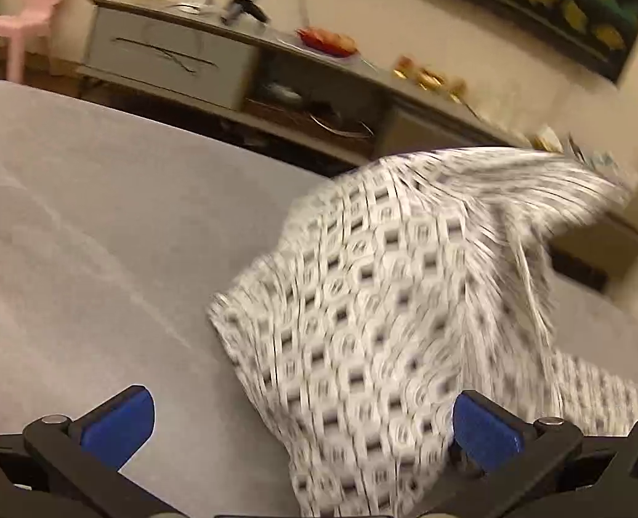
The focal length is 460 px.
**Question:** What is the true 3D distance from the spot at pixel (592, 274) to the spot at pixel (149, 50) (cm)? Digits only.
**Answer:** 190.9

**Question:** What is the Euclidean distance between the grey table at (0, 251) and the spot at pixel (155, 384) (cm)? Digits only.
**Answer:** 15.4

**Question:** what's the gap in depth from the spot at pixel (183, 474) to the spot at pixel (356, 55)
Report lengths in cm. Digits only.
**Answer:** 141.0

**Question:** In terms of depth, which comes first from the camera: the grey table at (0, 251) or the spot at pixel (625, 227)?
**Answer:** grey table at (0, 251)

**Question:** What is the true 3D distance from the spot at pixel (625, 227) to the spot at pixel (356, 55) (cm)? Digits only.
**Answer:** 122.2

